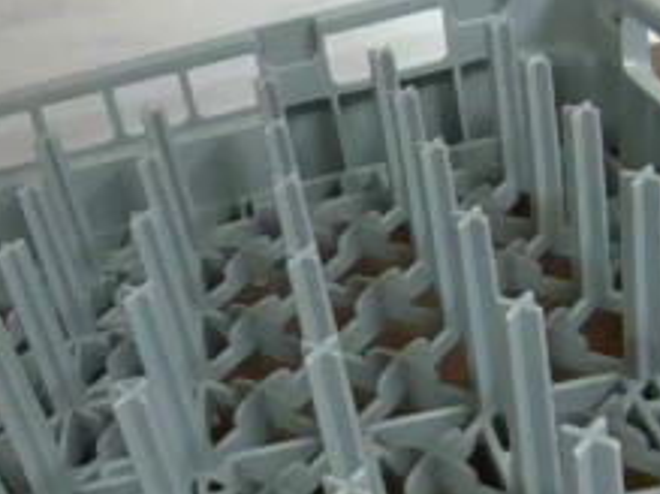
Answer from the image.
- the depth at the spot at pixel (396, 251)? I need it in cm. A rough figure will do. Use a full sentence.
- The distance between the lens and the spot at pixel (396, 251) is 45 centimeters.
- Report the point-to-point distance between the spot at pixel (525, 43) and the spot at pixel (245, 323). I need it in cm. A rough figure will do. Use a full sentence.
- A string stretched from the spot at pixel (525, 43) to the spot at pixel (245, 323) would measure 21 centimeters.
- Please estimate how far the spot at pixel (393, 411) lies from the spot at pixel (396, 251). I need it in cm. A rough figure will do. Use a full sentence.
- As the crow flies, the spot at pixel (393, 411) to the spot at pixel (396, 251) is 10 centimeters.
